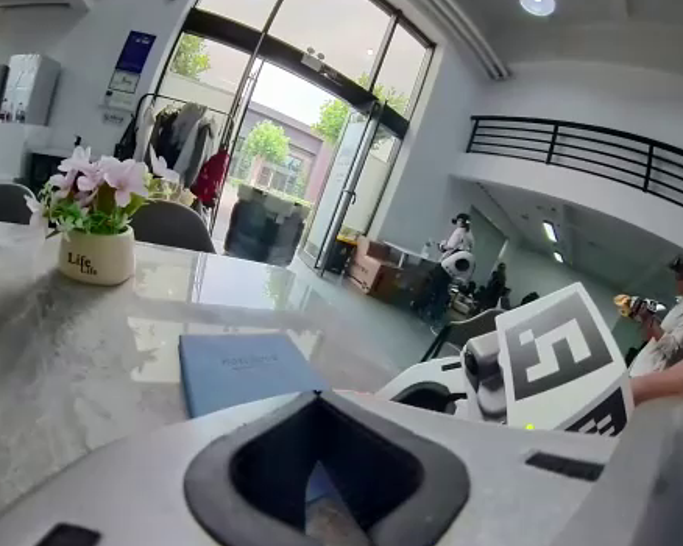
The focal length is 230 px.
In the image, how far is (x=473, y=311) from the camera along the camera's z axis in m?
4.749

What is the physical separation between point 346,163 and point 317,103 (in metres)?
1.018

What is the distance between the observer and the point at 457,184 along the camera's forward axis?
429.8 centimetres

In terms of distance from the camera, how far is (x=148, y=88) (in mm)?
1594

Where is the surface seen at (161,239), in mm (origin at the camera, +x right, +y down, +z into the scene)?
(-533, -104, 581)

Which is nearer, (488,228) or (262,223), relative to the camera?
(262,223)

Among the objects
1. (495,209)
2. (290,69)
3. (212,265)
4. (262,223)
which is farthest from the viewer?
(495,209)

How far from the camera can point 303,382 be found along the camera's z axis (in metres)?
0.259

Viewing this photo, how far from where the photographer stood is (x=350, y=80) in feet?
9.407

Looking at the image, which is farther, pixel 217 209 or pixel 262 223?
pixel 217 209

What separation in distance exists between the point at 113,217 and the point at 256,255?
6.293 feet

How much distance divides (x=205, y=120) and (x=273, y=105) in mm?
1160

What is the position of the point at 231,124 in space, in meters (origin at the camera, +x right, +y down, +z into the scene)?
(-1.298, -1.845, 2.413)

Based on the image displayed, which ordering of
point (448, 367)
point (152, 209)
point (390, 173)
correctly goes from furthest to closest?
point (390, 173) → point (152, 209) → point (448, 367)

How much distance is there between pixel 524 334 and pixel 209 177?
106.99 inches

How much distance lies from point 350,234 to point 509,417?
3717mm

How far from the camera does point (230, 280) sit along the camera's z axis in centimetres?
44.6

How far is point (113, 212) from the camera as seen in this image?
240 mm

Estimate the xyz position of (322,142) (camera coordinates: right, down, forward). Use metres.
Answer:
(-0.260, -1.975, 3.304)

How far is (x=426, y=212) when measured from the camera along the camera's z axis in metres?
4.130

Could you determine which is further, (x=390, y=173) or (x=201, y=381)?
(x=390, y=173)

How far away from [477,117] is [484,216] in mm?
2147

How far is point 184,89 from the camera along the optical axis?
79.95 inches
